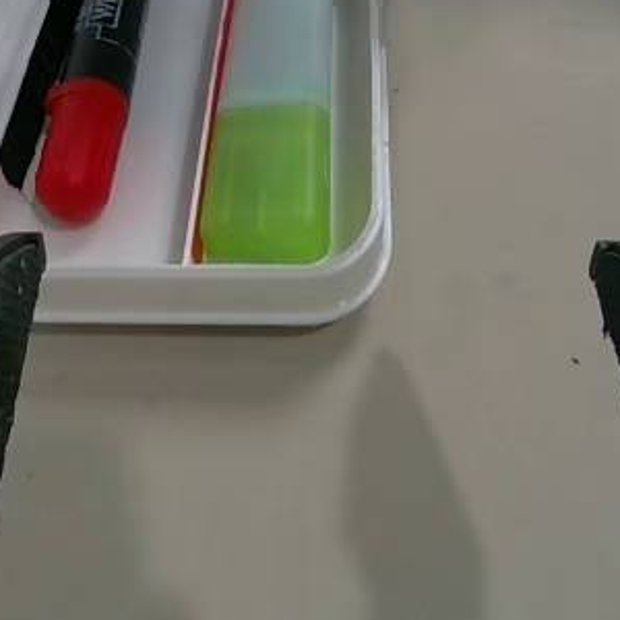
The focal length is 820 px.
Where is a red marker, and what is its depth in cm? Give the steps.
Position in the image: (89, 100)
Opposite edges: (72, 45), (137, 58)
Span in pixels = √((137 - 72)² + (58 - 45)²) = 66 px
Actual span ≈ 1.5 cm
Distance = focal length · actual span / span in pixels = 820 · 1.5 / 66 = 18.6 cm
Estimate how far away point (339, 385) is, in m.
0.144
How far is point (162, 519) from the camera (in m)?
0.132
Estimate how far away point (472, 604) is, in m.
0.120
